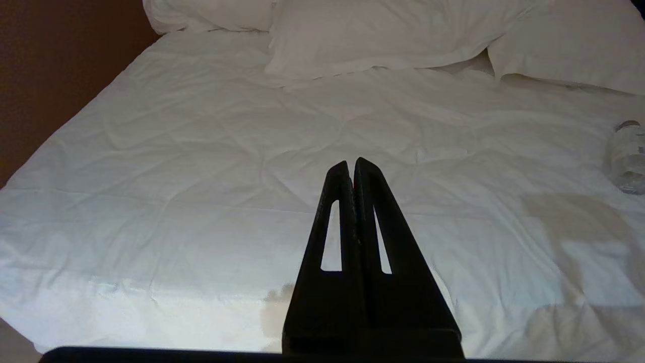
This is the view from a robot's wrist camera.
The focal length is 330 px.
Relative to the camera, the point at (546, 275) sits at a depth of 19 inches.
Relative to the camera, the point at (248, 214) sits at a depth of 22 inches.
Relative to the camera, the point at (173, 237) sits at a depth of 21 inches.
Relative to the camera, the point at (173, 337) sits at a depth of 22 inches.
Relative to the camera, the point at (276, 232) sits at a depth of 21 inches.
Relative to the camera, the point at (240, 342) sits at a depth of 21 inches.
